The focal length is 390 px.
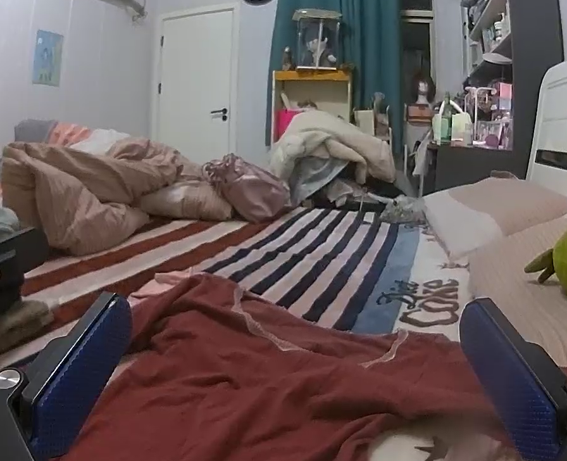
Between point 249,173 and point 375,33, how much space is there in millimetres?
2222

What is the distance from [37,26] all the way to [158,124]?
164.8 centimetres

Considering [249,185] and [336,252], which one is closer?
[336,252]

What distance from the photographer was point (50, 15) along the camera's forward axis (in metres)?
2.194

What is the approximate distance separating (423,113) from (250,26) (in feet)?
5.611

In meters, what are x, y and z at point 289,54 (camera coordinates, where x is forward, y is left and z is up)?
(2.977, -0.045, 1.436)

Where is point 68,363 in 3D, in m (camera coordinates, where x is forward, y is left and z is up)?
(0.084, 0.054, -0.035)

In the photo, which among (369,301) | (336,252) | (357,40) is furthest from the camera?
(357,40)

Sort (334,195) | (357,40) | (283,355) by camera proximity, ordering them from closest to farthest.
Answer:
(283,355)
(334,195)
(357,40)

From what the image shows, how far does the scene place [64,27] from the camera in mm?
2353

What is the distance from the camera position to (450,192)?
1361 millimetres

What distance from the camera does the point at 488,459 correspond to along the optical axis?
0.281 meters

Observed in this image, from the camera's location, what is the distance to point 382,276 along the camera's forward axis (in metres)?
0.854

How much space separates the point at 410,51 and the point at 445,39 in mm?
327

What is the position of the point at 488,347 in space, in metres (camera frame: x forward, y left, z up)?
(0.096, -0.057, -0.035)

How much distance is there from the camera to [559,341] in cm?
35.3

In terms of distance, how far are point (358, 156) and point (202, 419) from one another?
6.022 feet

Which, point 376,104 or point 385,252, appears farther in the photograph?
point 376,104

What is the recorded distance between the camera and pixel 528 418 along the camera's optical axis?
0.238 ft

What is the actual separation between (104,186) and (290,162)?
1184 millimetres

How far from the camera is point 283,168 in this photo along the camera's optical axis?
203.2cm

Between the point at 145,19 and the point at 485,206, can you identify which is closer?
the point at 485,206

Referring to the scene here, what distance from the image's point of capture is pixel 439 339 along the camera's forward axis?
0.508 metres
